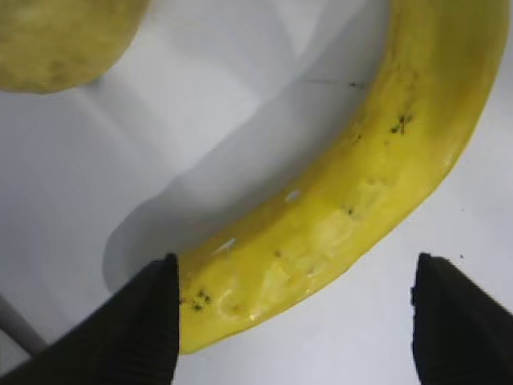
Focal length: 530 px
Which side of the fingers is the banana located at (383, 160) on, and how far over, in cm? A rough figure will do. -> The lateral offset of the banana located at (383, 160) from the gripper fingertips is 3 cm to the right.
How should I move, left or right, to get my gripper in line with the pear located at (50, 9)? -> Aligning the TCP with the pear located at (50, 9) requires a shift to the left.
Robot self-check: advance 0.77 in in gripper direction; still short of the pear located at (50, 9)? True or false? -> true
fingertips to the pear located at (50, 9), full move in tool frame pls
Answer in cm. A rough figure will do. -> The TCP reaches the pear located at (50, 9) after a tool-frame translation of 6 cm to the left, 6 cm up and 4 cm forward.
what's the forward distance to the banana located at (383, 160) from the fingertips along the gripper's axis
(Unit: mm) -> The approach depth from the fingertips to the banana located at (383, 160) is about 42 mm.
